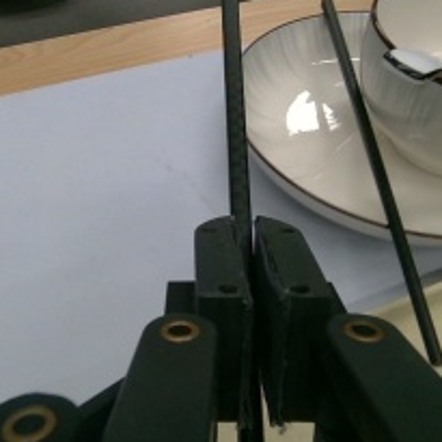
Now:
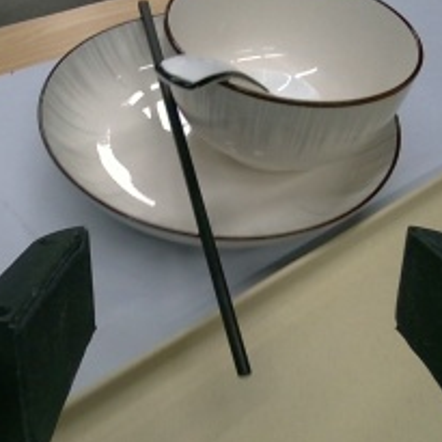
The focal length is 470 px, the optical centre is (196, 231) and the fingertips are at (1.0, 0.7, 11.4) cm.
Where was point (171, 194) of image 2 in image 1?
[345, 184]
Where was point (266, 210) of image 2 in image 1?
[440, 213]
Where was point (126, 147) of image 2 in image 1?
[301, 136]
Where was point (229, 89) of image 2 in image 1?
out of view
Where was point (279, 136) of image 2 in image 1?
out of view
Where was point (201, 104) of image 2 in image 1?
[403, 99]
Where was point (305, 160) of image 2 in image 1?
out of view
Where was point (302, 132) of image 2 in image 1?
out of view
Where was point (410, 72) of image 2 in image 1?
out of view
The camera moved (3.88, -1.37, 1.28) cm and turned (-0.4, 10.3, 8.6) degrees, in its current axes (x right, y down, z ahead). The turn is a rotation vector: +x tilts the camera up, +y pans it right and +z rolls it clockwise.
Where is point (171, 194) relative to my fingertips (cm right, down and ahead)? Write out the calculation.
In image 1: (345, 184)
Lens distortion: small
Corrected for the turn = (345, 184) rotated by (0.4, -10.3, -8.6) degrees = (248, 168)
Disparity in x = 248 - 171 = 77 px
Pixels from centre = 248 - 196 = 52 px
Depth = (focal length * move right - pixels from centre * move ahead) / disparity = (470 * 3.88 - 52 * 1.28) / 77 = (1823.6 - 66.56) / 77 = 1757.04 / 77 = 22.8 cm
Right of the camera = (x - centre x) * depth / focal length = (171 - 196) * 22.8 / 470 = -1.2 cm
Down from the camera = (y - centre y) * depth / focal length = (194 - 231) * 22.8 / 470 = -1.8 cm
Offset = (right, down, depth) - fingertips = (-1.2, -1.8, 22.8) - (1.0, 0.7, 11.4) = (-2.2, -2.5, 11.4) cm
Would the fingertips close on that exact spot? no
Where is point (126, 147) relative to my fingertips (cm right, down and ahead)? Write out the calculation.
In image 1: (301, 136)
Lens distortion: small
Corrected for the turn = (301, 136) rotated by (0.4, -10.3, -8.6) degrees = (200, 126)
Disparity in x = 200 - 126 = 74 px
Pixels from centre = 200 - 196 = 4 px
Depth = (focal length * move right - pixels from centre * move ahead) / disparity = (470 * 3.88 - 4 * 1.28) / 74 = (1823.6 - 5.12) / 74 = 1818.48 / 74 = 24.6 cm
Right of the camera = (x - centre x) * depth / focal length = (126 - 196) * 24.6 / 470 = -3.7 cm
Down from the camera = (y - centre y) * depth / focal length = (147 - 231) * 24.6 / 470 = -4.4 cm
Offset = (right, down, depth) - fingertips = (-3.7, -4.4, 24.6) - (1.0, 0.7, 11.4) = (-4.7, -5.1, 13.2) cm
Would the fingertips close on that exact spot? no
